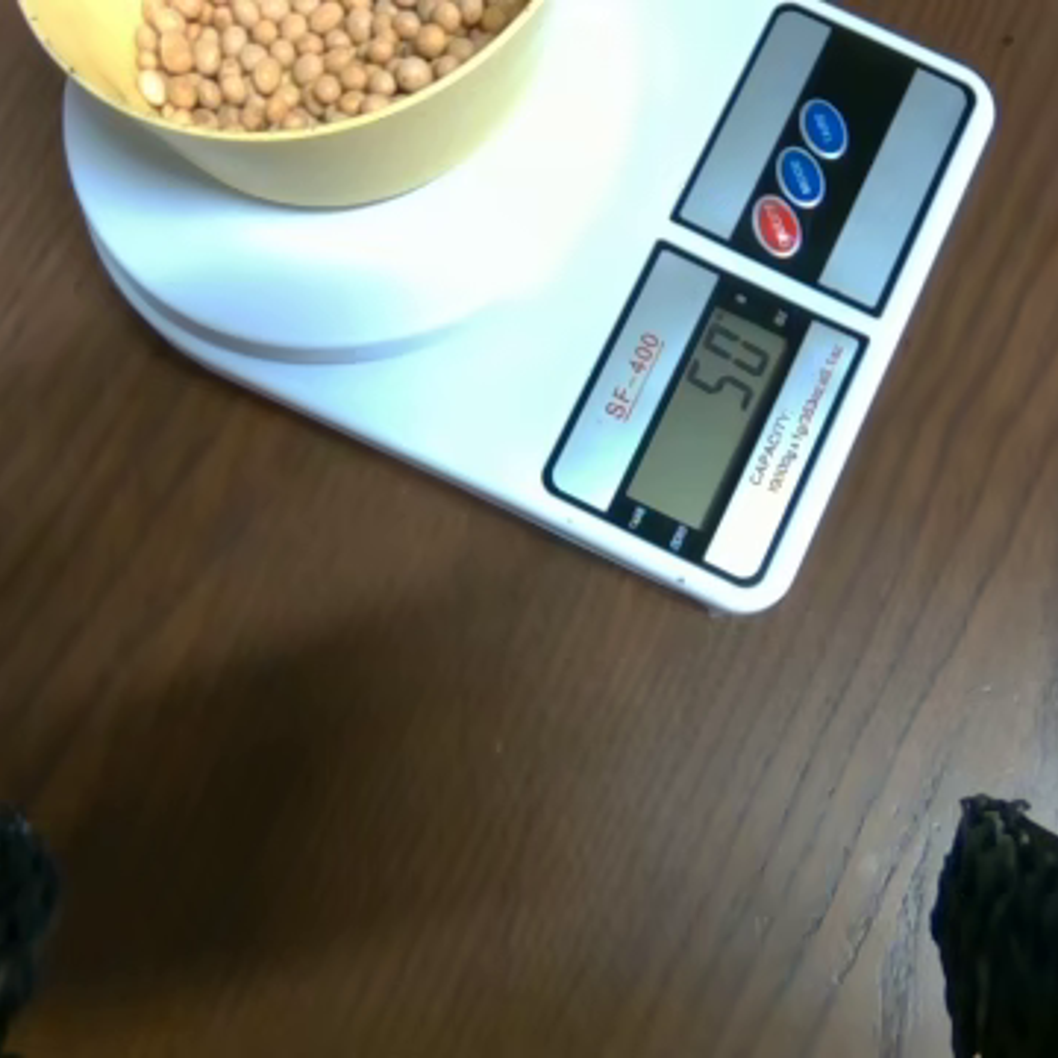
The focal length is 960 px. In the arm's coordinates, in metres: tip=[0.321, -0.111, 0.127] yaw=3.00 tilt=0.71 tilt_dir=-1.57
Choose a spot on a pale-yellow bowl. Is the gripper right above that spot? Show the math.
Pale-yellow bowl: pixel (351, 163)
Where the gripper would land: (564, 813)
Gap right in the picture ≈ -0.038 m
Gap up in the picture ≈ 0.128 m
Picture right, in the arm's axes = (cos(yaw), sin(yaw)) = (cos(3.00), sin(3.00)) = (-0.990, 0.141)
Picture up, in the arm's axes = (-sin(yaw), cos(yaw)) = (-0.141, -0.990)
Move = gap right × picture right + gap up × picture up = -0.038 × (-0.990, 0.141) + 0.128 × (-0.141, -0.990) = (0.020, -0.132) m
Target = tip + move = (0.321, -0.111) + (0.020, -0.132) = (0.341, -0.243) m
Distance to move = √(0.020² + (-0.132)²) = 0.134 m
Lined up (within 0.02 m)? 0.134 ≥ 0.02, so no
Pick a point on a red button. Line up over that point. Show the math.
Red button: pixel (774, 218)
Where the gripper would land: (564, 813)
Gap right in the picture ≈ 0.053 m
Gap up in the picture ≈ 0.139 m
Picture right, in the arm's axes = (cos(yaw), sin(yaw)) = (cos(3.00), sin(3.00)) = (-0.990, 0.141)
Picture up, in the arm's axes = (-sin(yaw), cos(yaw)) = (-0.141, -0.990)
Move = gap right × picture right + gap up × picture up = 0.053 × (-0.990, 0.141) + 0.139 × (-0.141, -0.990) = (-0.072, -0.130) m
Target = tip + move = (0.321, -0.111) + (-0.072, -0.130) = (0.249, -0.241) m
Distance to move = √((-0.072)² + (-0.130)²) = 0.149 m
Already lined up (within 0.02 m)? 0.149 ≥ 0.02, so no
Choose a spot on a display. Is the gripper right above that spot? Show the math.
Display: pixel (721, 386)
Where the gripper would land: (564, 813)
Gap right in the picture ≈ 0.038 m
Gap up in the picture ≈ 0.097 m
Picture right, in the arm's axes = (cos(yaw), sin(yaw)) = (cos(3.00), sin(3.00)) = (-0.990, 0.141)
Picture up, in the arm's axes = (-sin(yaw), cos(yaw)) = (-0.141, -0.990)
Move = gap right × picture right + gap up × picture up = 0.038 × (-0.990, 0.141) + 0.097 × (-0.141, -0.990) = (-0.051, -0.091) m
Target = tip + move = (0.321, -0.111) + (-0.051, -0.091) = (0.270, -0.202) m
Distance to move = √((-0.051)² + (-0.091)²) = 0.104 m
Lined up (within 0.02 m)? 0.104 ≥ 0.02, so no
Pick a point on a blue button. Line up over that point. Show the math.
Blue button: pixel (827, 130)
Where the gripper would land: (564, 813)
Gap right in the picture ≈ 0.067 m
Gap up in the picture ≈ 0.163 m
Picture right, in the arm's axes = (cos(yaw), sin(yaw)) = (cos(3.00), sin(3.00)) = (-0.990, 0.141)
Picture up, in the arm's axes = (-sin(yaw), cos(yaw)) = (-0.141, -0.990)
Move = gap right × picture right + gap up × picture up = 0.067 × (-0.990, 0.141) + 0.163 × (-0.141, -0.990) = (-0.089, -0.152) m
Target = tip + move = (0.321, -0.111) + (-0.089, -0.152) = (0.232, -0.263) m
Distance to move = √((-0.089)² + (-0.152)²) = 0.176 m
Already lined up (within 0.02 m)? 0.176 ≥ 0.02, so no
